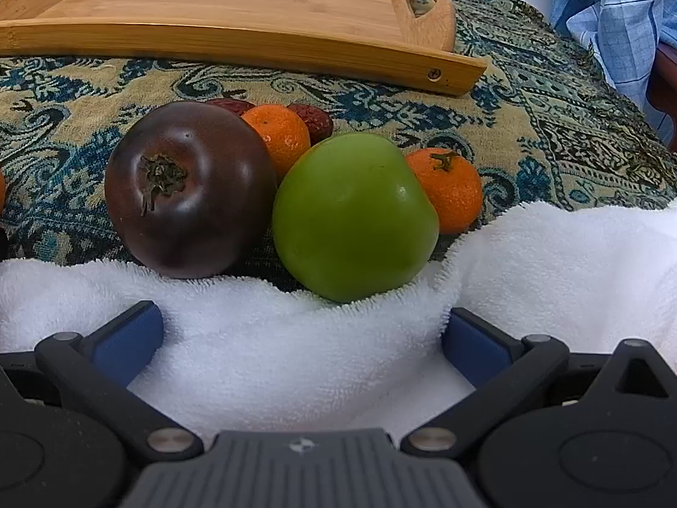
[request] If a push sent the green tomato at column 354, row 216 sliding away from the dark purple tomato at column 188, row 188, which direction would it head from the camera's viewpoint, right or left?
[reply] right
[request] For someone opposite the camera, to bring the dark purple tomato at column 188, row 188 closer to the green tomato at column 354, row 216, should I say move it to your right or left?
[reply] left
